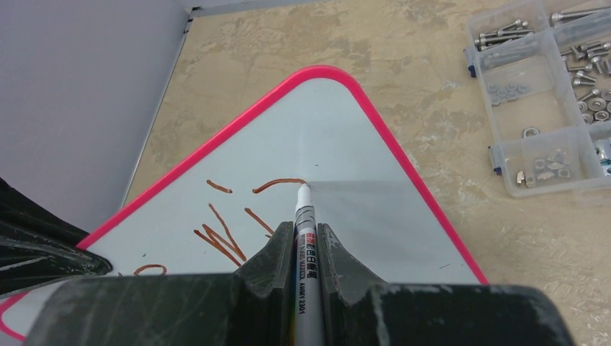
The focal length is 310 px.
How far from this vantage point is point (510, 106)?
327 millimetres

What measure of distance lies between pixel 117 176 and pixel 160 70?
0.828 ft

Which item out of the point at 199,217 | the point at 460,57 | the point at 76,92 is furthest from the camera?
the point at 76,92

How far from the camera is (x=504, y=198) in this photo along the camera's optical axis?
313 mm

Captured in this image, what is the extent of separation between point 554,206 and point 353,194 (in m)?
0.226

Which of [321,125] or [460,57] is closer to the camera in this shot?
[321,125]

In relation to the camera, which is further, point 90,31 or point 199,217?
point 90,31

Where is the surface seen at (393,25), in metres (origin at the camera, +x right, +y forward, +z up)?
(0.111, 0.424, 0.207)

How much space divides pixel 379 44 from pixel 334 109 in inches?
12.37

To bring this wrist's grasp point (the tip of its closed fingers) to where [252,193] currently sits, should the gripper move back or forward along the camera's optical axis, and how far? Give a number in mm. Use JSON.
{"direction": "forward", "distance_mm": 45}

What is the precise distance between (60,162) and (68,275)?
0.479 metres

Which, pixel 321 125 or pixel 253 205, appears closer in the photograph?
pixel 321 125

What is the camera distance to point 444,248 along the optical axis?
224mm

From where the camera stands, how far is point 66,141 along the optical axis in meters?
0.580

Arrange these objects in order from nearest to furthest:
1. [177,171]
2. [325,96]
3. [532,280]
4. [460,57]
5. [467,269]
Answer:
1. [325,96]
2. [177,171]
3. [467,269]
4. [532,280]
5. [460,57]

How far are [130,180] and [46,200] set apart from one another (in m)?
0.148

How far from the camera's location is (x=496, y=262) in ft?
0.991

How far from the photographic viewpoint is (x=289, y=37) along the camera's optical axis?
51.6 centimetres

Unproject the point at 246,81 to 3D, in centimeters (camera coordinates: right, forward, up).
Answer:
(-11.3, 54.1, 16.7)

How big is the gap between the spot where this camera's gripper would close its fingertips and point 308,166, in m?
0.047

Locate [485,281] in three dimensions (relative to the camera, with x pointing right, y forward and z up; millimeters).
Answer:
(136, 243, -82)

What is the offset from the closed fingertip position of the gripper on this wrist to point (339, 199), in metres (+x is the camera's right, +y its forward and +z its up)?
(0.020, 0.049, 0.012)

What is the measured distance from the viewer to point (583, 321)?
10.35 inches

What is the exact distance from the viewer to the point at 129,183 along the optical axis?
67.8cm

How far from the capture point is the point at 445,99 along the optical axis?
36.5cm

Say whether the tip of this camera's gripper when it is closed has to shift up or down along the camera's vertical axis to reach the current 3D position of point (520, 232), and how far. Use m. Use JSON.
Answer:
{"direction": "down", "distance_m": 0.027}

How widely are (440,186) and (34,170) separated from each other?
66.8 centimetres
